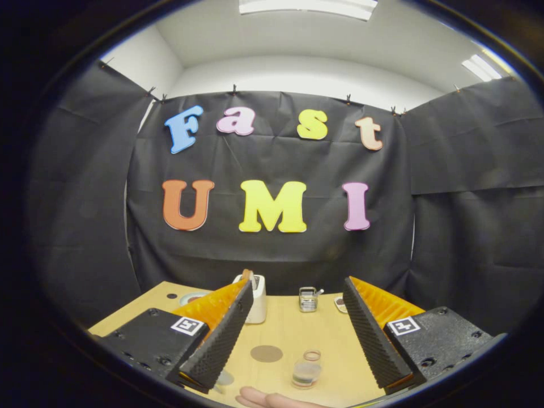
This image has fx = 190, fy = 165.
Question: At what distance from the camera does the white container at column 258, row 304 appear?
(A) 53.3 centimetres (B) 111.3 centimetres
Answer: (A) 53.3 centimetres

Question: In terms of depth, which comes first from the camera: the point at column 436, row 211 or the small metal holder at column 307, row 299?
(A) the small metal holder at column 307, row 299 (B) the point at column 436, row 211
Answer: (A) the small metal holder at column 307, row 299

Question: Please tell me the depth of the wooden table at column 327, row 340 as seen from the camera.
(A) 4.9 centimetres (B) 20.2 centimetres (C) 40.7 centimetres (D) 10.0 centimetres
Answer: (C) 40.7 centimetres

Question: In this image, is the point at column 293, row 93 over 42 centimetres away from the camera?
(A) Yes (B) No
Answer: (A) Yes

Question: the point at column 356, row 94 vs the point at column 405, row 203, which is further away
(A) the point at column 356, row 94 (B) the point at column 405, row 203
Answer: (A) the point at column 356, row 94

Question: please estimate depth for the point at column 200, row 259
(A) 59.4 centimetres (B) 88.6 centimetres
Answer: (B) 88.6 centimetres

Question: distance camera the point at column 150, row 249
(A) 13.5 centimetres (B) 89.4 centimetres (C) 25.4 centimetres (D) 47.6 centimetres
Answer: (B) 89.4 centimetres

Question: Find the depth of the point at column 381, row 131.
(A) 193.8 centimetres (B) 102.1 centimetres (C) 367.9 centimetres
Answer: (B) 102.1 centimetres

